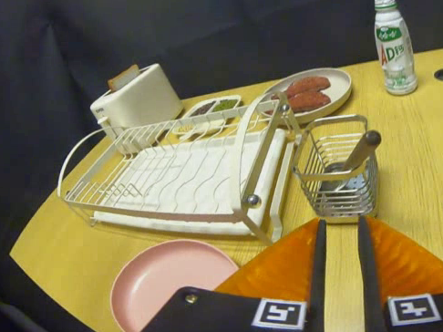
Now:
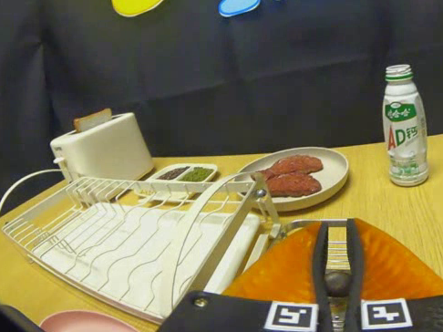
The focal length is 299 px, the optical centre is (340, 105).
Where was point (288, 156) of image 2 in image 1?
[300, 78]
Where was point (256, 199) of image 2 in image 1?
[281, 115]
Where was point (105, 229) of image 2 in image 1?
[159, 169]
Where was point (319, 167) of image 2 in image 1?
[327, 84]
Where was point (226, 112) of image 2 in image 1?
[241, 50]
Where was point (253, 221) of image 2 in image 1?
[281, 134]
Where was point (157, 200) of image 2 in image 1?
[196, 133]
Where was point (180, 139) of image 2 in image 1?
[202, 78]
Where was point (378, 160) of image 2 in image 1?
[375, 75]
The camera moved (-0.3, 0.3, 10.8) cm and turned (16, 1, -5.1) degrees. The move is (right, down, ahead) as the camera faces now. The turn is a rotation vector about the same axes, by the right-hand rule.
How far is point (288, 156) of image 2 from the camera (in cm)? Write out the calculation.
Same point in image 1: (300, 78)
Lens distortion: too large to triangulate
Depth ~ 57.5 cm
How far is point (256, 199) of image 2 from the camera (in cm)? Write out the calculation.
Same point in image 1: (281, 115)
Lens distortion: too large to triangulate
Depth ~ 33.3 cm
